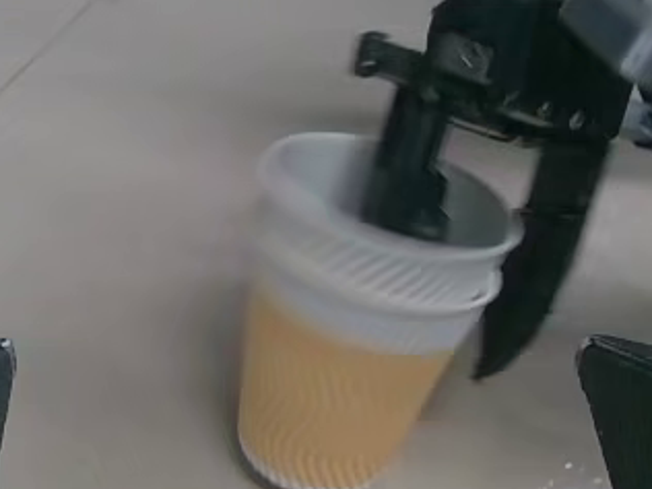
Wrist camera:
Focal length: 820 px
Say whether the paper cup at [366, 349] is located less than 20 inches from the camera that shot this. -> Yes
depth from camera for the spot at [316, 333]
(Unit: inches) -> 8.5 inches
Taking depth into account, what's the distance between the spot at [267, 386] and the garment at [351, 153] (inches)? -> Not in the image
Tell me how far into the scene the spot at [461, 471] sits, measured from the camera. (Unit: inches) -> 10.8 inches
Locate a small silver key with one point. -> Not in the image
